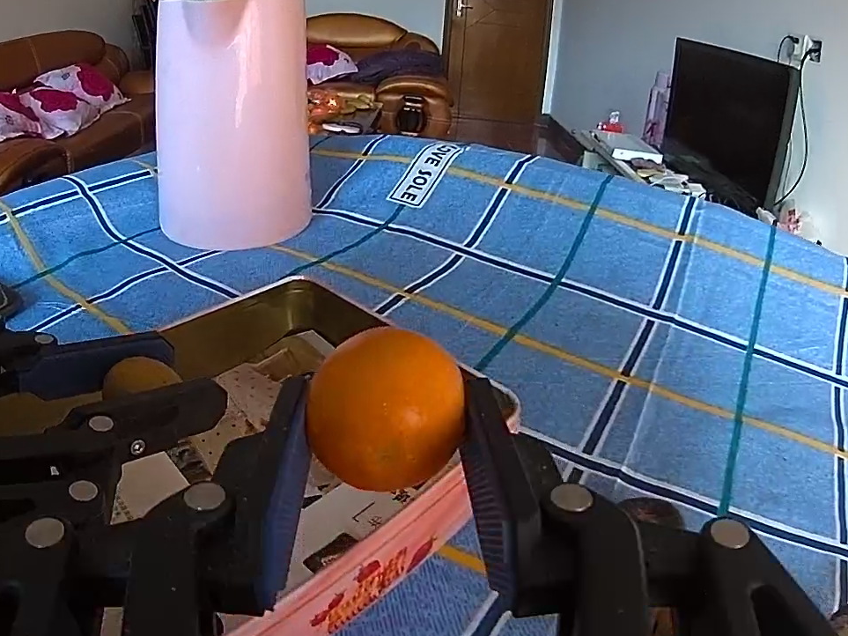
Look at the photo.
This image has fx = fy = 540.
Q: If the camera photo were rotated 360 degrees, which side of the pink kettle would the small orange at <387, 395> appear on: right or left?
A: right
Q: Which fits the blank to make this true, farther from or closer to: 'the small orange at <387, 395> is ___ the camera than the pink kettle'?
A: closer to
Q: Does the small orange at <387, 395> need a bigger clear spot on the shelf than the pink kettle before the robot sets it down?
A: no
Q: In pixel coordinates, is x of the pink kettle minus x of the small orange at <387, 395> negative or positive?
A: negative
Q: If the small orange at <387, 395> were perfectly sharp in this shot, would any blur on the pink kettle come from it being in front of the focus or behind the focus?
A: behind the focus
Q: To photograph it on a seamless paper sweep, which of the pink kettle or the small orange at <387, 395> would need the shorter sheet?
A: the small orange
